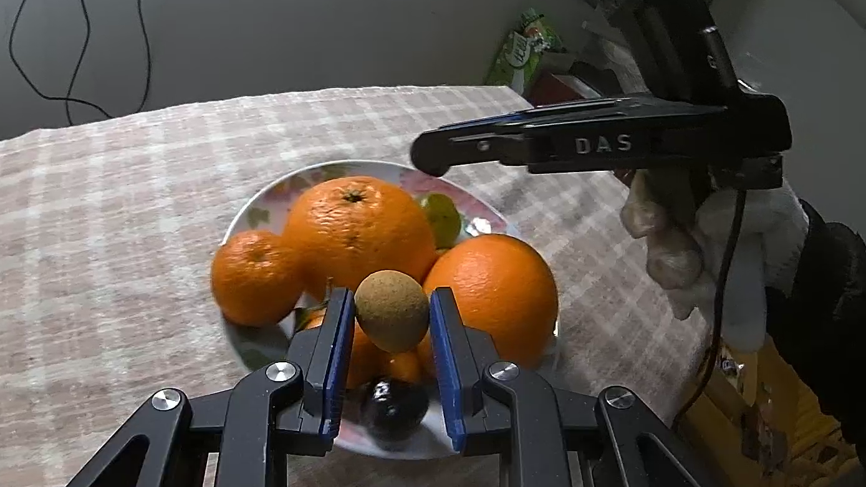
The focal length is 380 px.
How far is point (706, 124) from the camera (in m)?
0.098
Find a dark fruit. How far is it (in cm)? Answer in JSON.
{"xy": [394, 406], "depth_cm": 12.7}
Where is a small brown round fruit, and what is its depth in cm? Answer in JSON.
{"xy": [391, 302], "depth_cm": 11.8}
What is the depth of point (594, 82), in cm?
98.3
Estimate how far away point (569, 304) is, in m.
0.245
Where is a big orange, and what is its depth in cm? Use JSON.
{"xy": [501, 282], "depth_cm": 14.7}
